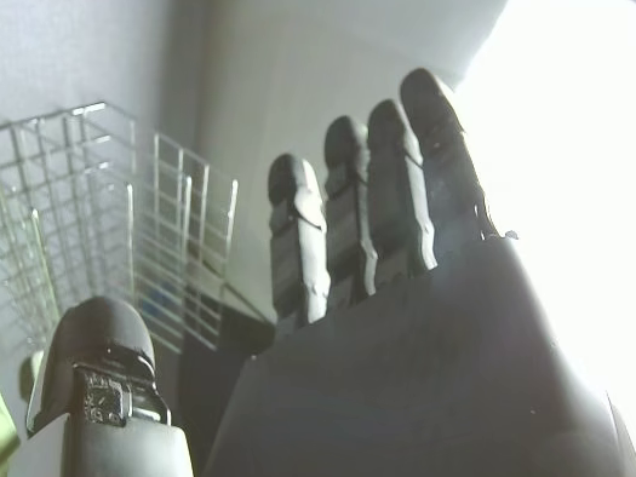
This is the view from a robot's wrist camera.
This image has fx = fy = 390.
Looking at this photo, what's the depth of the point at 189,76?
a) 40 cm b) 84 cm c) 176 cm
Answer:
a
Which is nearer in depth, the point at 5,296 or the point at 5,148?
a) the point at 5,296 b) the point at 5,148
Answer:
b
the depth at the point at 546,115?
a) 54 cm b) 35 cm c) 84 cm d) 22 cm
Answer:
b
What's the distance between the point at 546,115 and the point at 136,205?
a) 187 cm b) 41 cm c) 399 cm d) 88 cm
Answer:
b
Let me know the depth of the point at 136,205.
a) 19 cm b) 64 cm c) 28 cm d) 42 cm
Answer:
d
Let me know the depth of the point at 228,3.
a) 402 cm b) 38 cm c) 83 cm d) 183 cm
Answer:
b
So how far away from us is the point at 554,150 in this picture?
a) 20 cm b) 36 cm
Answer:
b
